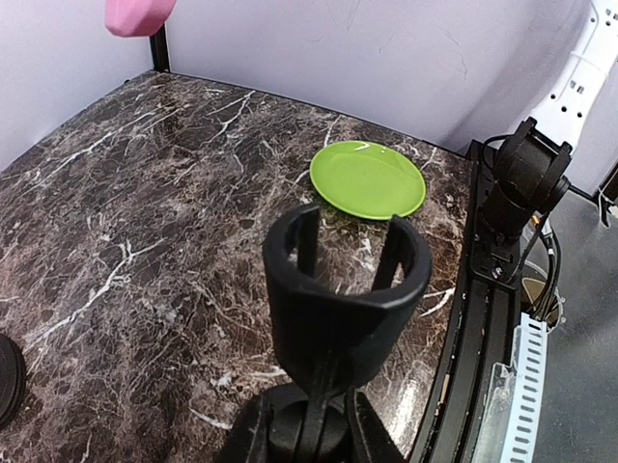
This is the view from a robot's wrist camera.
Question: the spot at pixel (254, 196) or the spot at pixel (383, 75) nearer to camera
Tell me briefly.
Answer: The nearer one is the spot at pixel (254, 196).

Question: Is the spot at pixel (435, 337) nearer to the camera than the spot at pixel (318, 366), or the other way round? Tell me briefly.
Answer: The nearer one is the spot at pixel (318, 366).

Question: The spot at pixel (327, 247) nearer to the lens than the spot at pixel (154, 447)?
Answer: No.

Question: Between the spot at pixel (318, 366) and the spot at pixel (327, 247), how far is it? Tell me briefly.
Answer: That's roughly 27.9 cm.

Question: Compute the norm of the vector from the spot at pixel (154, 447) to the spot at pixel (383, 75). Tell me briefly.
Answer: Close to 61.1 cm.

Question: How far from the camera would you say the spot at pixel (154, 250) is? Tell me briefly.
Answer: The camera is 33.6 cm from the spot at pixel (154, 250).

